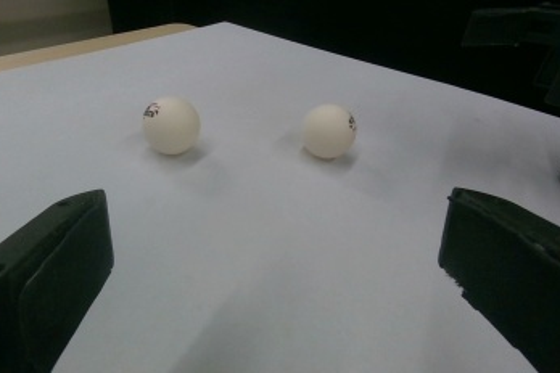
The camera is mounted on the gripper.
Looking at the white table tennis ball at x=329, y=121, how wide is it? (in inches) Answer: About 1.4 in.
